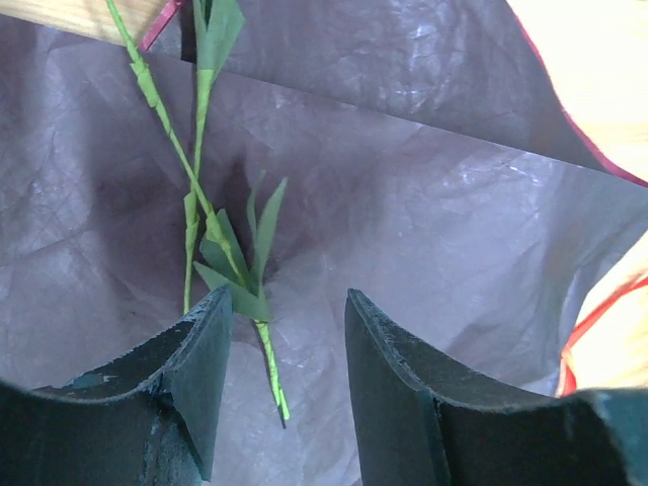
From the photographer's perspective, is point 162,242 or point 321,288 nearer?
point 162,242

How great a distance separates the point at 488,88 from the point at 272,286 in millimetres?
124

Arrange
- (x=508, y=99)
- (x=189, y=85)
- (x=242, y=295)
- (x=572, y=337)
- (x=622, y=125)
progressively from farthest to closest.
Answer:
(x=572, y=337), (x=622, y=125), (x=508, y=99), (x=242, y=295), (x=189, y=85)

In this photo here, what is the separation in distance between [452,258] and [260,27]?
0.107 meters

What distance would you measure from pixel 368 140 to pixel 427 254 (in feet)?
0.164

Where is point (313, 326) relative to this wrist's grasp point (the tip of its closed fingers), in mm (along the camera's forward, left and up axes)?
(22, -8, -14)

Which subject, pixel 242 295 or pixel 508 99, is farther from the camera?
pixel 508 99

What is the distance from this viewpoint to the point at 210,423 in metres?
0.106

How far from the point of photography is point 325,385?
0.181 metres

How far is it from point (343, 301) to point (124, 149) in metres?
0.094

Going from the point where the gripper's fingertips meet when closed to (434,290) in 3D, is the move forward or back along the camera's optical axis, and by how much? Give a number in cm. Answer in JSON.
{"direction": "forward", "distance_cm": 2.6}

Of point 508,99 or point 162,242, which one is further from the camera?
point 508,99

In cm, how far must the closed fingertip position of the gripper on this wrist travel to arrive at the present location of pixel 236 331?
2.8

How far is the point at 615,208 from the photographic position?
7.47 inches

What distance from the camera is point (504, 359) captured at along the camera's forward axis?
0.203 meters

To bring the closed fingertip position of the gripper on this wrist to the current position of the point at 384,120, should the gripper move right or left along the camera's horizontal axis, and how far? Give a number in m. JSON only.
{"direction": "right", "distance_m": 0.032}

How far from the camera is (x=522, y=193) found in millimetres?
162

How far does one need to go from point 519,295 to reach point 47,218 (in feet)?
0.578

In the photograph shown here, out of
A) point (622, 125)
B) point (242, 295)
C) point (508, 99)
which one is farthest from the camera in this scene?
point (622, 125)

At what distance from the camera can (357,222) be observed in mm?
158

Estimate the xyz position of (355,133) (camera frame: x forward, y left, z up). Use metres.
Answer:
(0.145, -0.010, 0.036)

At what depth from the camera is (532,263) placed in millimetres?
177

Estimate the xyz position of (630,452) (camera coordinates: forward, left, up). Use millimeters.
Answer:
(33, -22, -15)

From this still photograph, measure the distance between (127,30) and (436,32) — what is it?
0.372 feet

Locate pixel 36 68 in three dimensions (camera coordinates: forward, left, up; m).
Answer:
(0.111, 0.077, 0.047)

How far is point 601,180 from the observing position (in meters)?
0.173

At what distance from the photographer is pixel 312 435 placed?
0.188 meters
